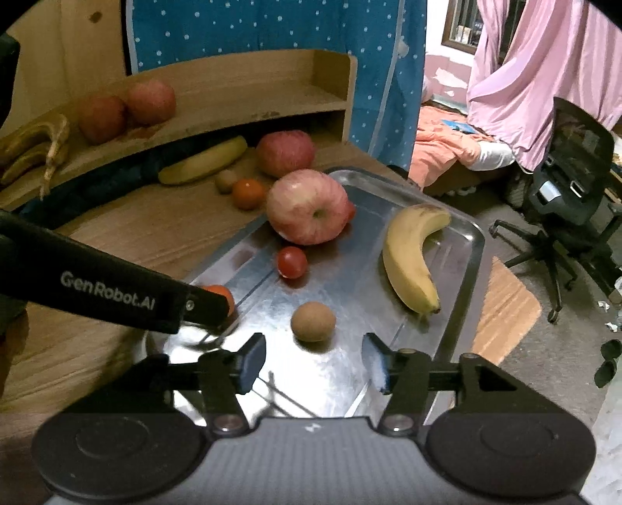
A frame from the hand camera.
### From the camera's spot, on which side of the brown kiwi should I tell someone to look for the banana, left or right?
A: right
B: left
A

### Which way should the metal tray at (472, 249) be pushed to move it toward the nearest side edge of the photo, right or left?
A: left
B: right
B

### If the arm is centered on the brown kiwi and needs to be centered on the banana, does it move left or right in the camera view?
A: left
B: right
B

